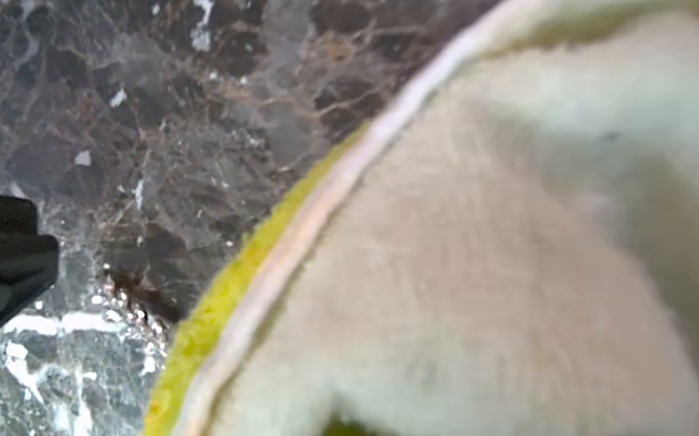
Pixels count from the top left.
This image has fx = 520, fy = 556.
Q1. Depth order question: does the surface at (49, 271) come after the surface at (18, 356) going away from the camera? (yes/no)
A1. no

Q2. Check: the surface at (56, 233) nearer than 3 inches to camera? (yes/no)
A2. no

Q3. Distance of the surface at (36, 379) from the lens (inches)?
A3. I'd say 5.8 inches.

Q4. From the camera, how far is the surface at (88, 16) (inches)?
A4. It's roughly 5.4 inches from the lens.

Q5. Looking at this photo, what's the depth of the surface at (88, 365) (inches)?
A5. It's 5.6 inches away.

